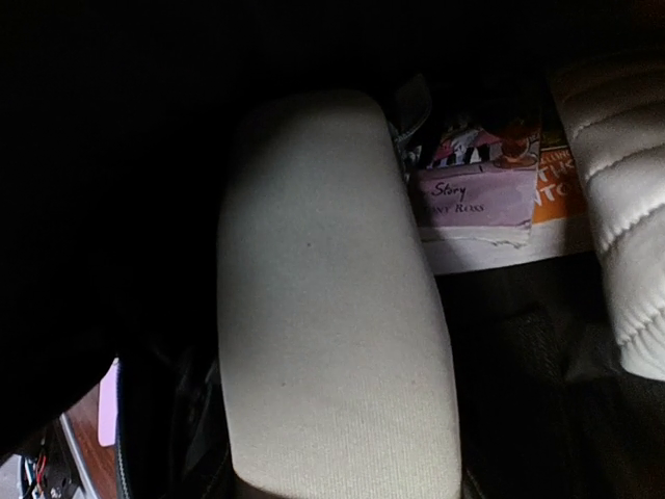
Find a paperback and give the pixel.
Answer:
[474, 198]

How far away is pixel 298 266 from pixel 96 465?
1.028 ft

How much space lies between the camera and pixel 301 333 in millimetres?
77

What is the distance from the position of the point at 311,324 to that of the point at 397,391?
24 millimetres

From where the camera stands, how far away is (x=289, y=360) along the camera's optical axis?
0.245ft

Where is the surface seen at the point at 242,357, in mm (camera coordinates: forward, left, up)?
(77, 22, -25)

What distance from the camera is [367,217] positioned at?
9.2cm

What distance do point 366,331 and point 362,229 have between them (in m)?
0.027

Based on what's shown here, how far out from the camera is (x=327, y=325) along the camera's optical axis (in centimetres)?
7.7

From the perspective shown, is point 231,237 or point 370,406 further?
point 231,237

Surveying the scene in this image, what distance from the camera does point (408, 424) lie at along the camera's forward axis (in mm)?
68

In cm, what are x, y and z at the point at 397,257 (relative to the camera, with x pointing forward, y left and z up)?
(8.8, -1.5, -0.3)

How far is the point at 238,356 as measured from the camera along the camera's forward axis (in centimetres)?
7.8

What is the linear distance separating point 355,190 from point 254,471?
7.5cm

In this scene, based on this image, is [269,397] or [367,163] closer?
[269,397]

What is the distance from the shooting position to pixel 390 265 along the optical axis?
0.086 meters

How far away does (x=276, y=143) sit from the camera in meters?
0.105
